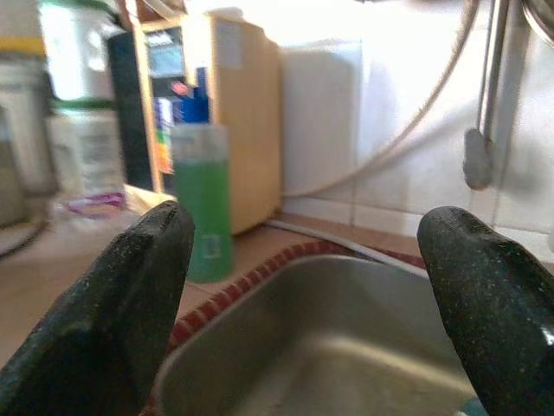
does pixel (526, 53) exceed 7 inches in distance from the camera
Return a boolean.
True
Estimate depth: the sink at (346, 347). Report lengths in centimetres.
Approximately 47.2 centimetres.
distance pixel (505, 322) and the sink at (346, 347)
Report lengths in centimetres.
Approximately 44.6 centimetres.
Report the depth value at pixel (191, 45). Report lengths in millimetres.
Approximately 398 millimetres.
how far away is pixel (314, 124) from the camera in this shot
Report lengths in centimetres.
Approximately 53.0 centimetres.
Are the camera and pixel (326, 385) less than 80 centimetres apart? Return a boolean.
True
